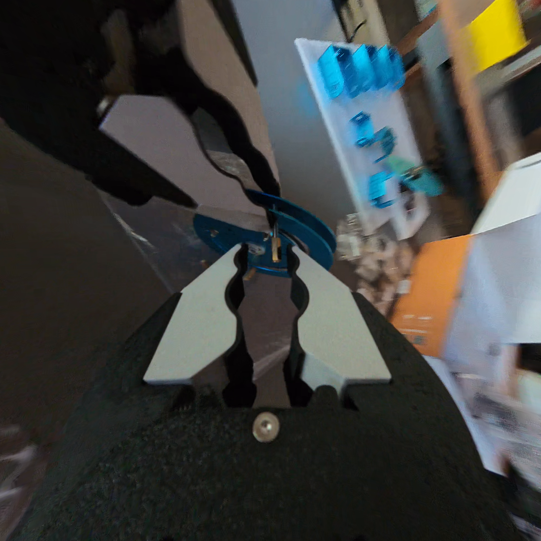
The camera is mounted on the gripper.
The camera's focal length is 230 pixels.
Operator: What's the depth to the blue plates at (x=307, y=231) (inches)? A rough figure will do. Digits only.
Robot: 6
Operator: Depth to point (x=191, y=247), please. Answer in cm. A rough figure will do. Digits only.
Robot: 22
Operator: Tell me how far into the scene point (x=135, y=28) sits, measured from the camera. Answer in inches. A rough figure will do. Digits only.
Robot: 3
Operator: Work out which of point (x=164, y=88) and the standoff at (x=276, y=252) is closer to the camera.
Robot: point (x=164, y=88)
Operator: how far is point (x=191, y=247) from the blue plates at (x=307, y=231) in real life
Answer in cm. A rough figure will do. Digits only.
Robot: 13
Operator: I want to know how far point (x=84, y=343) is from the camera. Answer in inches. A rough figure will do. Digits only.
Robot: 7
